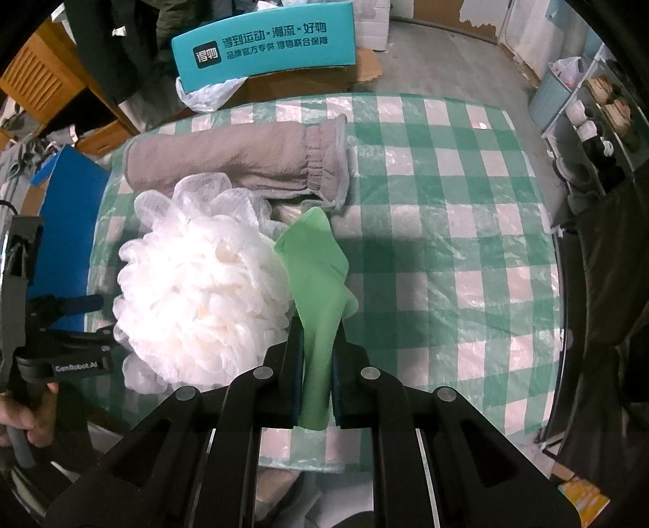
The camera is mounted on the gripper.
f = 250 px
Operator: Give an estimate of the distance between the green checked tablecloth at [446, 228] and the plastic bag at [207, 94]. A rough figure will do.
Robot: ~488 millimetres
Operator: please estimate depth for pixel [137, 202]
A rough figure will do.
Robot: ~152 millimetres
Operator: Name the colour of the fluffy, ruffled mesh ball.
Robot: White
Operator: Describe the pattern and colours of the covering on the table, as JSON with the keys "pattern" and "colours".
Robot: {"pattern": "checked", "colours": ["green", "white"]}
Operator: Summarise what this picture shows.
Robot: A black gripper holds a light green piece of fabric over a checked tablecloth, beside a white mesh puff and a rolled grey-brown cloth, with a teal sign and a shoe rack behind.
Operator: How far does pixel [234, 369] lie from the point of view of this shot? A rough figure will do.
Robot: ~131 millimetres
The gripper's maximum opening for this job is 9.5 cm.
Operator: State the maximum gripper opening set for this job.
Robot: The maximum gripper opening is 9.5 cm.
